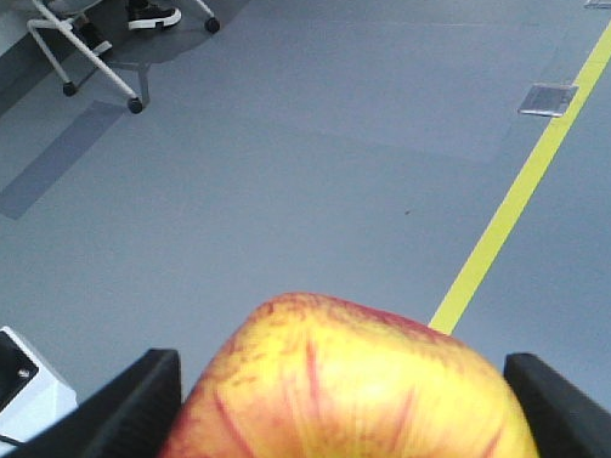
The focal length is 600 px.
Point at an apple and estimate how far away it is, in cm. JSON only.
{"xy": [341, 428], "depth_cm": 9.2}
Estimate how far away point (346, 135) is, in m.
1.859
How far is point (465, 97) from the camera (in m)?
1.767
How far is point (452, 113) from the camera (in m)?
1.745
